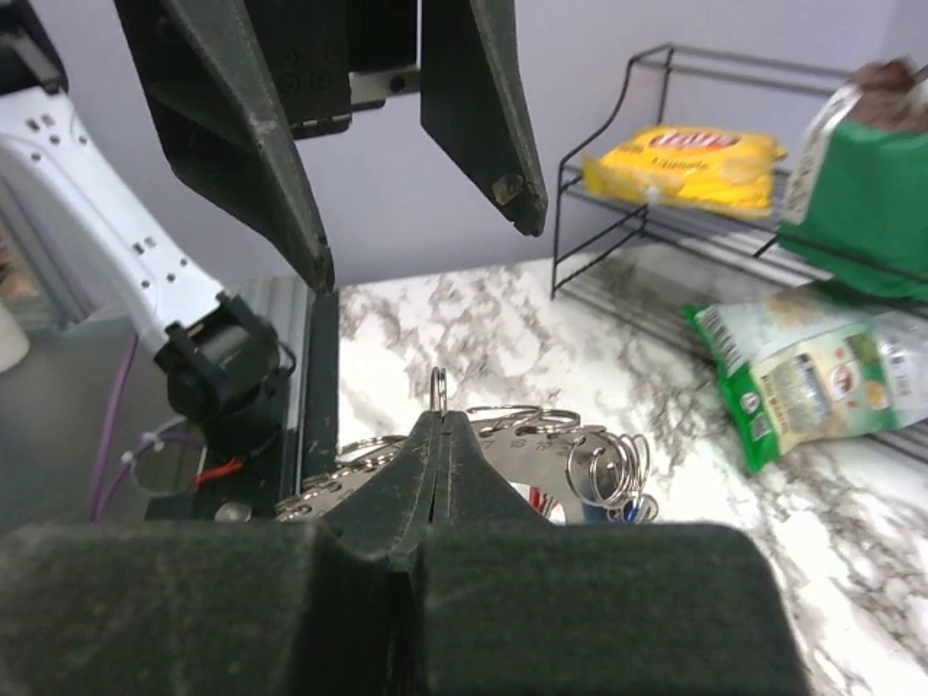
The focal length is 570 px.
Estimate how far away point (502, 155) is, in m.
0.158
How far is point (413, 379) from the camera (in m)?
0.600
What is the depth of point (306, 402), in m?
0.586
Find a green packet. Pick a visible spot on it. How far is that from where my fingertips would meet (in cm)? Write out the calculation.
Where the fingertips would meet: at (444, 426), depth ≈ 14.9 cm
Green packet: at (817, 366), depth ≈ 45.8 cm
Ahead = object depth - fingertip depth = 45.8 - 14.9 = 30.9 cm
Right of the fingertips ≈ 28.9 cm
Down from the fingertips ≈ -0.7 cm
Distance = sqrt(ahead^2 + right^2 + down^2) = sqrt(30.9^2 + 28.9^2 + (-0.7)^2) = 42.3 cm
